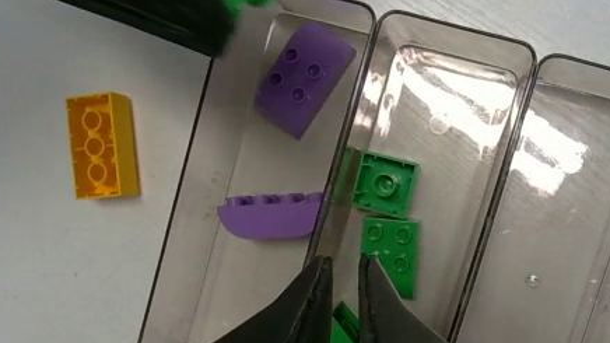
> Would a ruler show the purple brick located at 307,70 as wider than 1.7 centimetres?
yes
> Please tell me how long the orange-yellow lego located at 102,133 is. (Unit: centimetres) Leave out the unit.
6.3
> How broad is the green brick located at 385,182, in centimetres? Leave out the unit.
3.2
